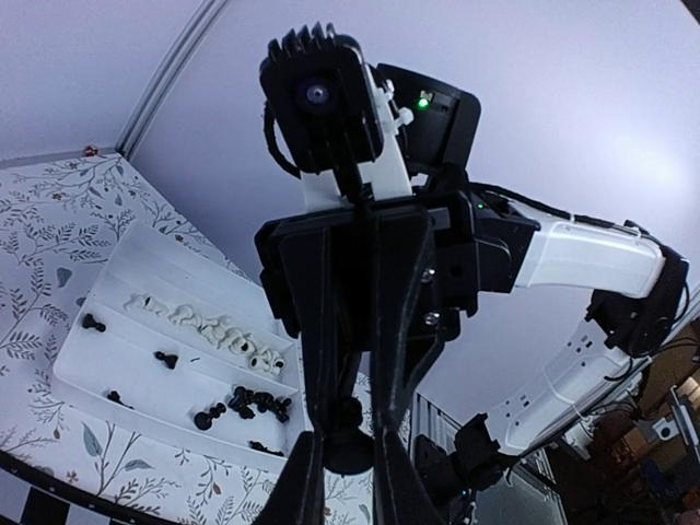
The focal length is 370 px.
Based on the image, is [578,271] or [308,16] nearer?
[578,271]

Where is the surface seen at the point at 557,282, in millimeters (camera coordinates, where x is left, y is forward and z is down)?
(-170, 269, 20)

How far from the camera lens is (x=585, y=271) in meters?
0.270

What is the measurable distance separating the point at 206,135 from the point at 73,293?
0.377m

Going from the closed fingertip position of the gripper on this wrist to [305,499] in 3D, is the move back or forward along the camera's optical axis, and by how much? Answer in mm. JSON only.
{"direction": "back", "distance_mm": 32}

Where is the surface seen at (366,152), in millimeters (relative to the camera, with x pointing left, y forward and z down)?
(-8, 143, -41)

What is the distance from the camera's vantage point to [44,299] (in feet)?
0.949

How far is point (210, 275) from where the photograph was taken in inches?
19.11

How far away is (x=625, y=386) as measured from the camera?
0.567 metres

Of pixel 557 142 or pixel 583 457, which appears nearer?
pixel 557 142

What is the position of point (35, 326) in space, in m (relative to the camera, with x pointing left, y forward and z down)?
(0.293, 0.263, 0.065)

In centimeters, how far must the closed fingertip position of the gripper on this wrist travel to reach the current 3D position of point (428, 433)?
59.0

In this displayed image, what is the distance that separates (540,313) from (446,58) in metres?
0.465

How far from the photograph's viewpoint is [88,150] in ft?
1.718

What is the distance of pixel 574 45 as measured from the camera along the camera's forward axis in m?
0.460

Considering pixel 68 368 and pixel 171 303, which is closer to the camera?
pixel 68 368

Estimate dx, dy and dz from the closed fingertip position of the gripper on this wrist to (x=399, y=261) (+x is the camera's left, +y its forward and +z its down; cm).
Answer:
(-1.8, 3.8, -5.0)

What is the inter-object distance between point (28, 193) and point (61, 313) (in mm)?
192

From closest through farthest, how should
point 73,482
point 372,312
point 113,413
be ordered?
point 372,312
point 73,482
point 113,413

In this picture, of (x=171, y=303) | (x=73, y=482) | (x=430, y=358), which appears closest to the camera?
(x=430, y=358)

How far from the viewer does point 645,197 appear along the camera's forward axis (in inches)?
19.97

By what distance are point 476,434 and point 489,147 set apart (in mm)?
422

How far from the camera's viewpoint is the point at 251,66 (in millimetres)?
557

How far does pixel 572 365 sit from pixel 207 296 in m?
0.469

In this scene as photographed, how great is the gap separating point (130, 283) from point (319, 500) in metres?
0.402

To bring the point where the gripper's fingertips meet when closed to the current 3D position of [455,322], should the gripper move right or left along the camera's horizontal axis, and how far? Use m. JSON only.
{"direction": "right", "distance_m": 0.052}

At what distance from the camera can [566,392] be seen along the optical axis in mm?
363
